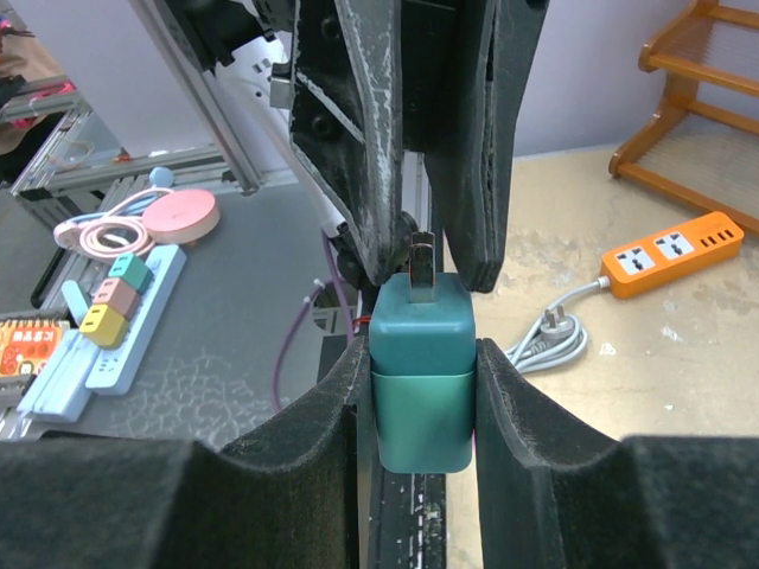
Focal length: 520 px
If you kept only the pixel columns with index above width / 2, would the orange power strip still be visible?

yes

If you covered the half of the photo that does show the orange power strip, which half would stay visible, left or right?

left

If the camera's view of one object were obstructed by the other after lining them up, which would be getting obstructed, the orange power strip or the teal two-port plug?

the orange power strip

